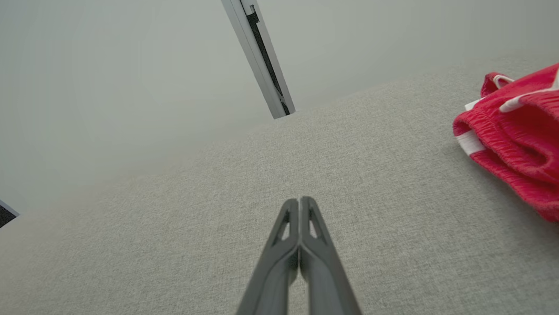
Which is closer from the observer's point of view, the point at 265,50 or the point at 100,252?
the point at 100,252

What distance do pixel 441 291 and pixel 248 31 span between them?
0.628 meters

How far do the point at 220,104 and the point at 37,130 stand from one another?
1.725 ft

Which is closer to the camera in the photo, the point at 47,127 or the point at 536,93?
the point at 536,93

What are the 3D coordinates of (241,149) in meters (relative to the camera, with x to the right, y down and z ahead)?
(-0.052, -0.011, 0.367)

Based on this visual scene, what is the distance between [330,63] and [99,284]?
0.610 meters

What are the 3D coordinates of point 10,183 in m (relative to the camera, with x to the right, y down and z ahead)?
(-0.866, 0.084, 0.849)

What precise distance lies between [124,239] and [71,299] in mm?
72

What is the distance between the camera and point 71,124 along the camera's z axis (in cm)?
74.0

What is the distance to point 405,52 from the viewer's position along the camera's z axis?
61.8cm

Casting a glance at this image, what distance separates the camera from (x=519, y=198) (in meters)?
0.161

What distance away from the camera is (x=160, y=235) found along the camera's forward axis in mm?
271

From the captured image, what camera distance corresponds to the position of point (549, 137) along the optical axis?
141mm

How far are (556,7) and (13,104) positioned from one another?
4.369 ft

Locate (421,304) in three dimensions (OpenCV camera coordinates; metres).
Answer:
(0.081, 0.084, 0.136)

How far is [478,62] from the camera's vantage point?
33.7 centimetres

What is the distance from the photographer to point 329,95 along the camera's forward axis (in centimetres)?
68.7

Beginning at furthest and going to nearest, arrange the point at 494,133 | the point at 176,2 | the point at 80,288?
the point at 176,2
the point at 80,288
the point at 494,133

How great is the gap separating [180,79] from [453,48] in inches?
25.91

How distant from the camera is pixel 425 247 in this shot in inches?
6.27

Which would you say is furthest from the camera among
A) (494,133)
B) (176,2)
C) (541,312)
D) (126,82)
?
(126,82)

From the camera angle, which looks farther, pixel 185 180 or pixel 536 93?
pixel 185 180

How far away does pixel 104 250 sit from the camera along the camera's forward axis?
0.956ft
